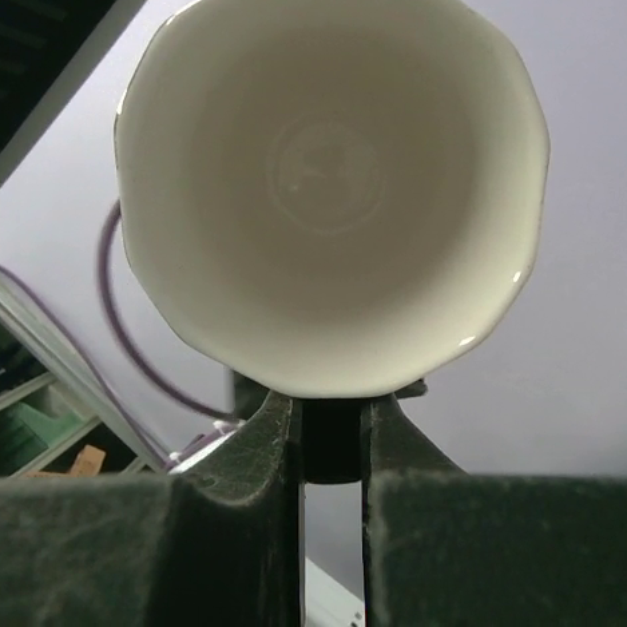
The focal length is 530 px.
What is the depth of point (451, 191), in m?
0.125
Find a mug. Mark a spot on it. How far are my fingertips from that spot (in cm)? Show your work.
Where the fingertips would meet: pixel (345, 378), depth ≈ 14.9 cm
Mug: pixel (333, 149), depth ≈ 13.0 cm
Forward = object depth - fingertip depth = 13.0 - 14.9 = -1.9 cm
Right of the fingertips ≈ -0.2 cm
Down from the fingertips ≈ -5.9 cm
Straight-line distance = √(forward² + right² + down²) = √((-1.9)² + (-0.2)² + (-5.9)²) = 6.2 cm
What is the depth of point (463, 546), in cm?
3.1
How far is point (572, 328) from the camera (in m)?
0.714
